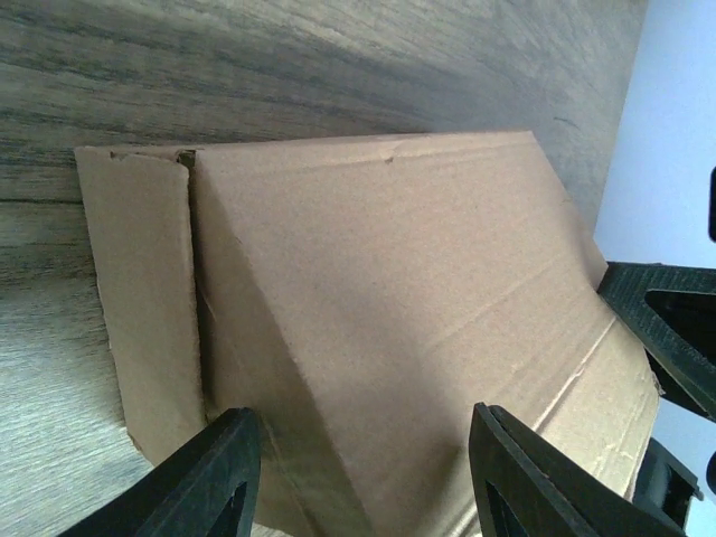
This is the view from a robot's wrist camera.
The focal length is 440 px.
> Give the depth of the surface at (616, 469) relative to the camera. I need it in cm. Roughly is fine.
14
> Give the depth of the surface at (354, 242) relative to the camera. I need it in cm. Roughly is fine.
10
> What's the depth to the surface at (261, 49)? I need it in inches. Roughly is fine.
6
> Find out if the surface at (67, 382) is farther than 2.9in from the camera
Yes
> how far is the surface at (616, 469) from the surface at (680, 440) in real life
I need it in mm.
575
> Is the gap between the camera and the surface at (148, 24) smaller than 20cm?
Yes
